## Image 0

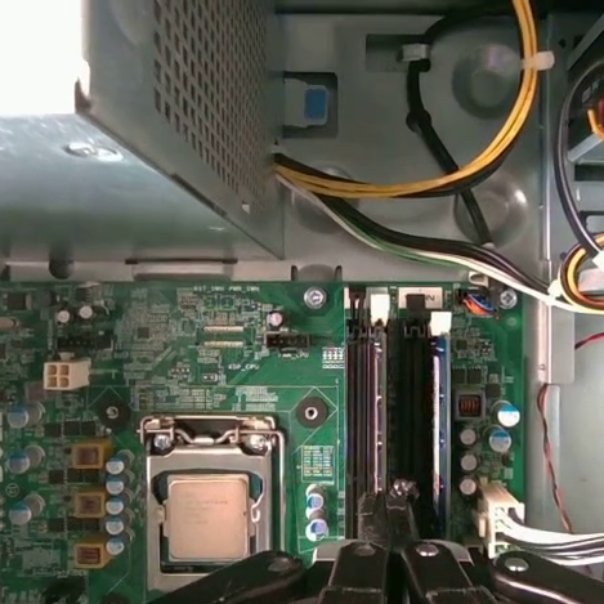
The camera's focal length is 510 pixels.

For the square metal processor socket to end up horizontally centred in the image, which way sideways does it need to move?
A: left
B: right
B: right
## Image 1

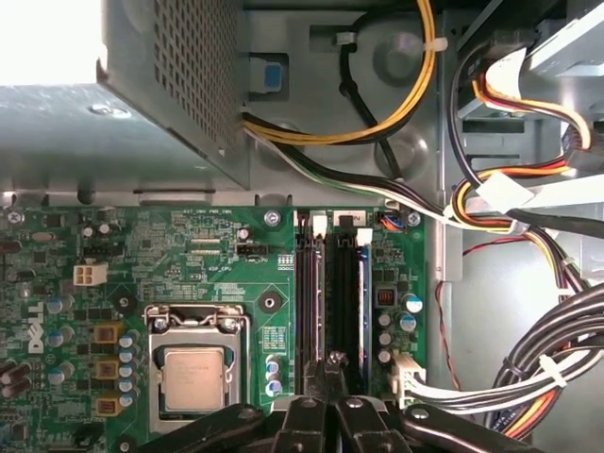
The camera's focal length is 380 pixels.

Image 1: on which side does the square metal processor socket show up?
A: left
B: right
A: left
